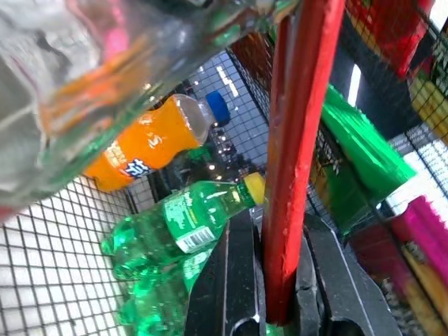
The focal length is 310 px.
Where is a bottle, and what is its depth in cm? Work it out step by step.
Position in the image: (172, 128)
Endpoints: (95, 179), (221, 97)
Apparent size = sqrt((221 - 95)^2 + (179 - 97)^2) = 150 px
Physical size ≈ 15.1 cm
Depth = focal length * physical size / apparent size = 310 * 15.1 / 150 = 31.2 cm
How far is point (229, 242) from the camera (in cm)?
7.5
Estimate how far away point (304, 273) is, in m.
0.067
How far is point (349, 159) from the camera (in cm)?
17.4
